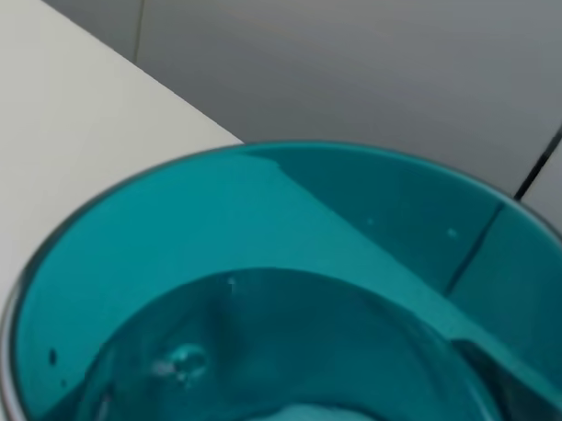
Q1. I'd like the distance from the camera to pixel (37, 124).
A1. about 296 mm

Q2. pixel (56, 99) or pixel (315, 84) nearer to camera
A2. pixel (56, 99)

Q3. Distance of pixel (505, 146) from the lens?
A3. about 394 mm

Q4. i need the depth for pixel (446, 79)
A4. about 397 mm

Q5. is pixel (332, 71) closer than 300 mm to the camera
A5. no

